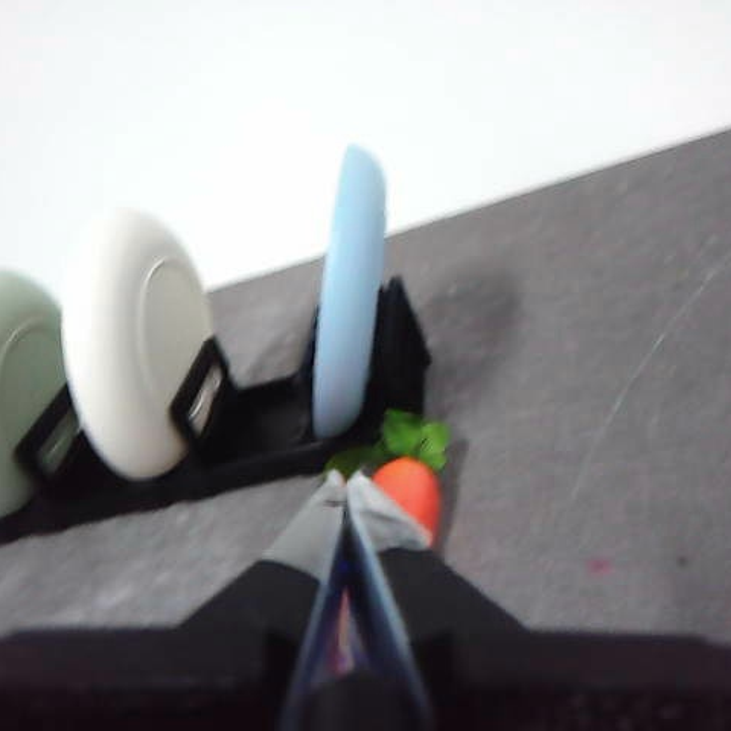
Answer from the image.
(1) In the left-right direction, how far is the carrot from the fingers? Measure in cm.
Solution: right: 3.3 cm
